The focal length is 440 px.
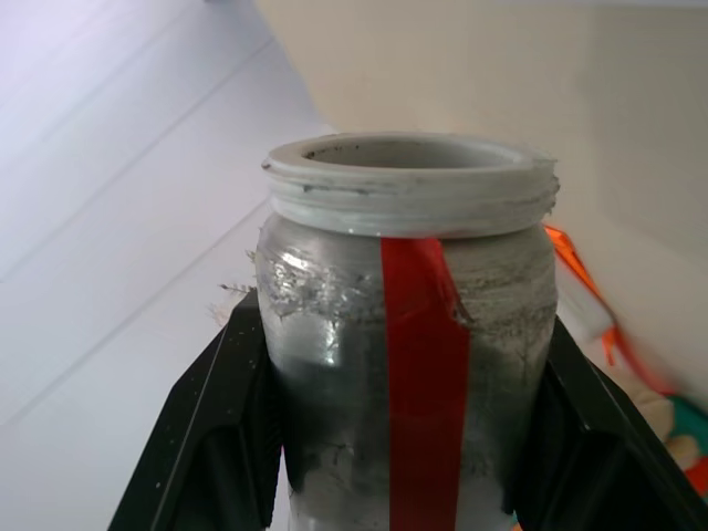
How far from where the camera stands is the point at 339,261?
56 millimetres

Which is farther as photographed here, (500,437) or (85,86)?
(85,86)

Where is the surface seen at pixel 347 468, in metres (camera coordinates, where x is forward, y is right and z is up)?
(0.064, -0.001, -0.030)

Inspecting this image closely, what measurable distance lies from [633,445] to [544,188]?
0.036m

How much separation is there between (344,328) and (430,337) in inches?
0.44

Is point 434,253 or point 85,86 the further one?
point 85,86

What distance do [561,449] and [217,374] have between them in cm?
5.1

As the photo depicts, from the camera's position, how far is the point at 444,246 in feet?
0.185

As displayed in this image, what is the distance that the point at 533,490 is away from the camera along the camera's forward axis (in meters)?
0.068

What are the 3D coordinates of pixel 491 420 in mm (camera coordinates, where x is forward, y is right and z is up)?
(61, 19, -22)

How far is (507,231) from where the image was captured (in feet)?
0.193

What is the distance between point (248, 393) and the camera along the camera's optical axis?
6.1cm

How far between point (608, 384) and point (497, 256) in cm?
2.8

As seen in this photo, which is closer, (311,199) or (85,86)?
(311,199)

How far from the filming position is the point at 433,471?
0.062m

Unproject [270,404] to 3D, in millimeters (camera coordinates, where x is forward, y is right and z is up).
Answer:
(68, -13, -21)

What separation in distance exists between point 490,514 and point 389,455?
22 mm

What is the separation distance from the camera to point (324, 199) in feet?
0.184

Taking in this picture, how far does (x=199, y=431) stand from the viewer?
5.7 centimetres

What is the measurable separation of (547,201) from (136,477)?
0.219 ft

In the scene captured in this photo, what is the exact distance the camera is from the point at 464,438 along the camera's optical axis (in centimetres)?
6.1
